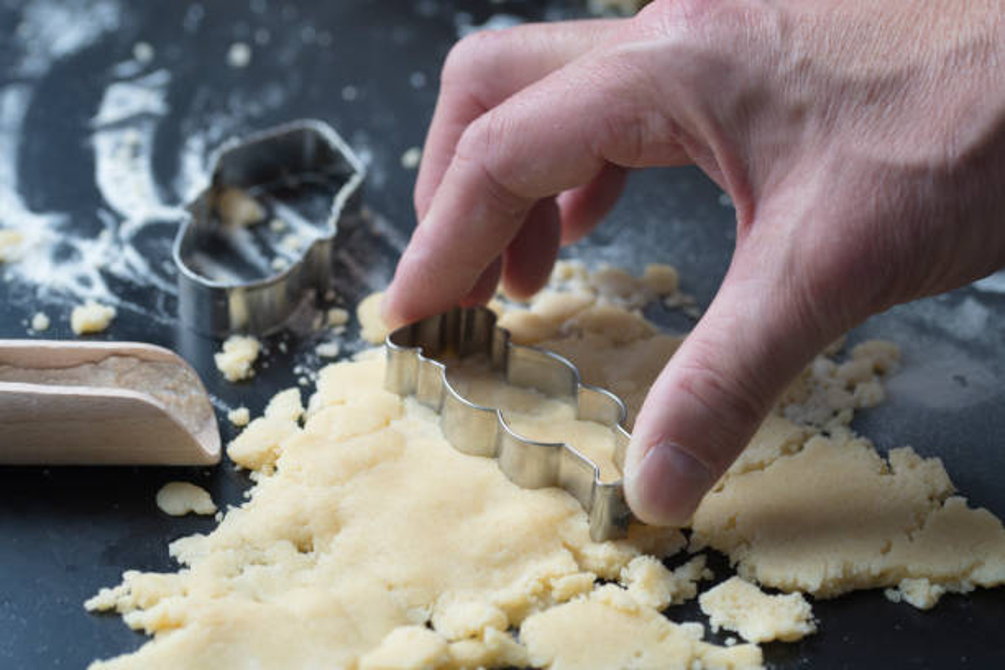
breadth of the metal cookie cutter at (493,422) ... 2.9 centimeters
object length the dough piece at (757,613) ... 2.4 centimeters
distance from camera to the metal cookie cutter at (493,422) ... 35.9 centimeters
